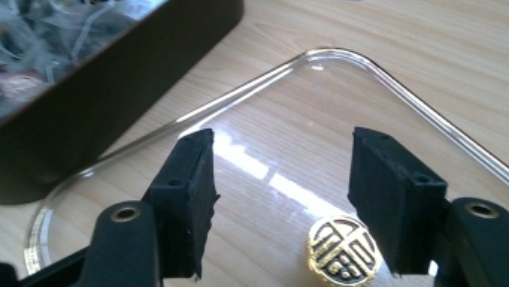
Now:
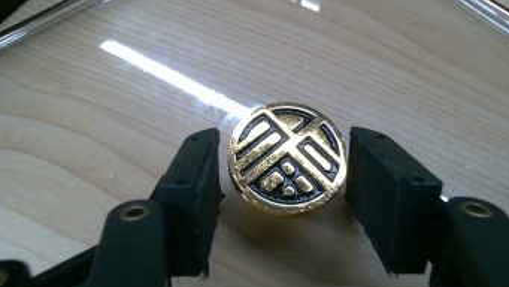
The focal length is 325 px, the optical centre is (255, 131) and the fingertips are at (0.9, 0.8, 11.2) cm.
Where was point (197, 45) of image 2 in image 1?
[270, 158]
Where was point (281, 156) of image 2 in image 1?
[339, 251]
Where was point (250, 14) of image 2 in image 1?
[304, 136]
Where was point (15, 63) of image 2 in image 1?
[143, 161]
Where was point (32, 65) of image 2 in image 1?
[155, 164]
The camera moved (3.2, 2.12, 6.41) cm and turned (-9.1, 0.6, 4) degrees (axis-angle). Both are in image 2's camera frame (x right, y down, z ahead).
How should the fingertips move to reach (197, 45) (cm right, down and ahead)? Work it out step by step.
Match in image 1: (270, 158)
Lens distortion: small
Corrected for the turn = (270, 158) rotated by (9.1, -0.6, -4) degrees = (267, 105)
Disparity in x = 267 - 197 = 70 px
Pixels from centre = 267 - 255 = 12 px
Depth = (focal length * move right - pixels from centre * move ahead) / disparity = (325 * 3.2 - 12 * 6.41) / 70 = (1040 - 76.92) / 70 = 963.08 / 70 = 13.8 cm
Right of the camera = (x - centre x) * depth / focal length = (197 - 255) * 13.8 / 325 = -2.5 cm
Down from the camera = (y - centre y) * depth / focal length = (45 - 131) * 13.8 / 325 = -3.7 cm
Offset = (right, down, depth) - fingertips = (-2.5, -3.7, 13.8) - (0.9, 0.8, 11.2) = (-3.4, -4.5, 2.6) cm
Between the fingers? no
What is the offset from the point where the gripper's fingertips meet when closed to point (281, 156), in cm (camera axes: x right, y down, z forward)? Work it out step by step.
Match in image 1: (339, 251)
Lens distortion: small
Corrected for the turn = (339, 251) rotated by (9.1, -0.6, -4) degrees = (338, 189)
Disparity in x = 338 - 281 = 57 px
Pixels from centre = 338 - 255 = 83 px
Depth = (focal length * move right - pixels from centre * move ahead) / disparity = (325 * 3.2 - 83 * 6.41) / 57 = (1040 - 532.03) / 57 = 507.97 / 57 = 8.9 cm
Right of the camera = (x - centre x) * depth / focal length = (281 - 255) * 8.9 / 325 = 0.7 cm
Down from the camera = (y - centre y) * depth / focal length = (156 - 131) * 8.9 / 325 = 0.7 cm
Offset = (right, down, depth) - fingertips = (0.7, 0.7, 8.9) - (0.9, 0.8, 11.2) = (-0.2, -0.1, -2.3) cm
Between the fingers? yes
